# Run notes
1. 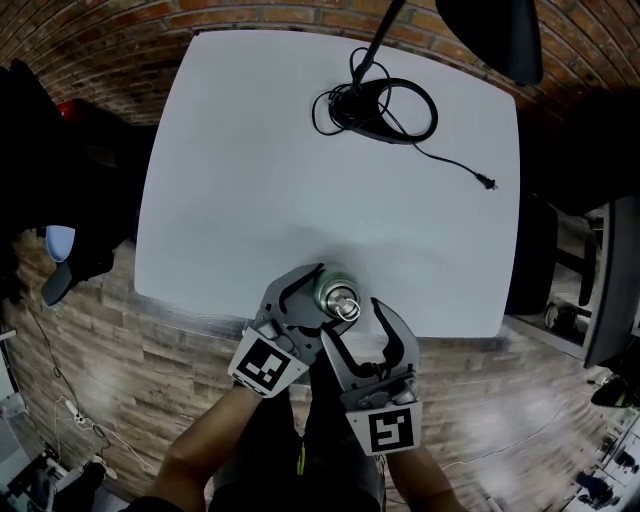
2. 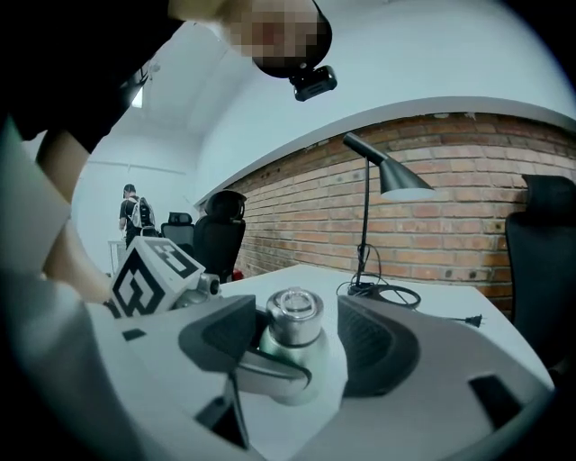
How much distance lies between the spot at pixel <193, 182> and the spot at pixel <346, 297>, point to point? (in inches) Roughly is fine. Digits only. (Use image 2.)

135

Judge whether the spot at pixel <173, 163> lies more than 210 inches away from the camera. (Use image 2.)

No.

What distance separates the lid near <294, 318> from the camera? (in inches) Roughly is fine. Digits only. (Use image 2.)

3

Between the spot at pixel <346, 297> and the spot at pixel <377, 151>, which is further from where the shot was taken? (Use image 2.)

spot at pixel <377, 151>

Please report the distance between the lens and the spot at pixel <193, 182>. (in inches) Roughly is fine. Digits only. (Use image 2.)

98

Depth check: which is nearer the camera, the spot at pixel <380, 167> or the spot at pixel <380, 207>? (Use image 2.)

spot at pixel <380, 167>

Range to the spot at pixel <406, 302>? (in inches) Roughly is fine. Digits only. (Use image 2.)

11

